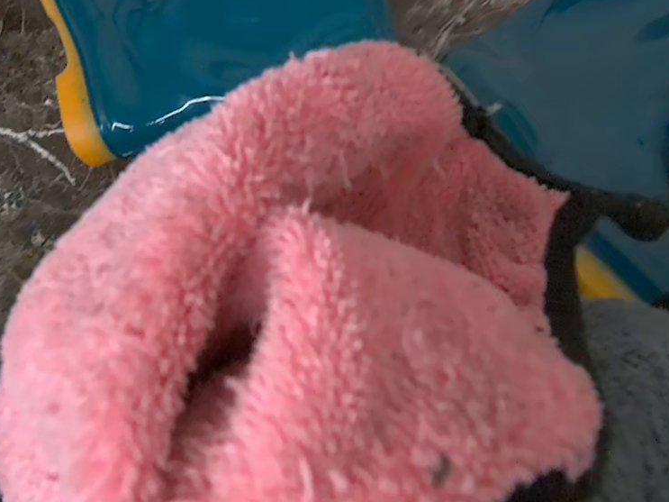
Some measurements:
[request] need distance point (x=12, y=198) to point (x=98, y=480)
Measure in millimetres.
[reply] 549 millimetres
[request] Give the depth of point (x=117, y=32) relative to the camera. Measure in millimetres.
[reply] 482 millimetres
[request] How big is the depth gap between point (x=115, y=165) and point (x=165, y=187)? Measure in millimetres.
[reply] 440 millimetres
